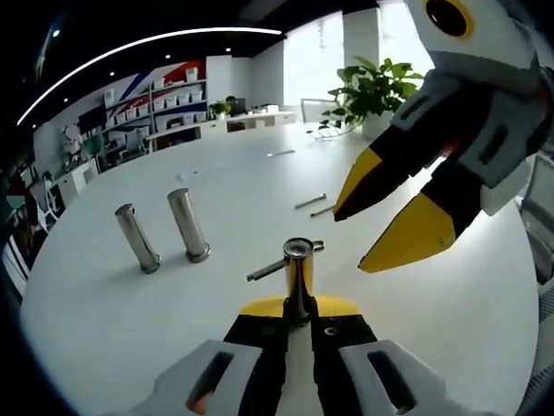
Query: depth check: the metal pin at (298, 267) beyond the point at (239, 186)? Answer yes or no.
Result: No
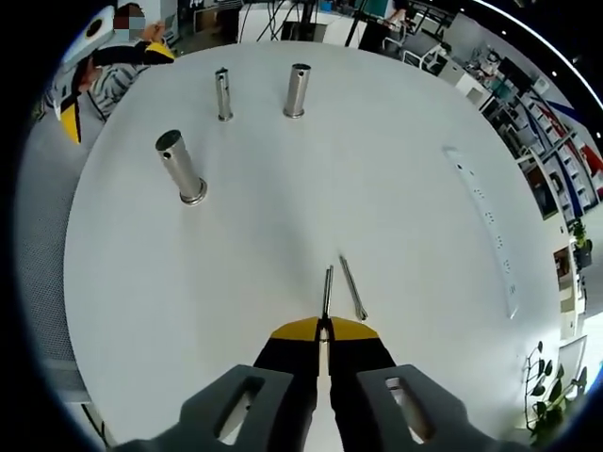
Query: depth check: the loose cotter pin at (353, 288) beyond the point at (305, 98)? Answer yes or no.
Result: No
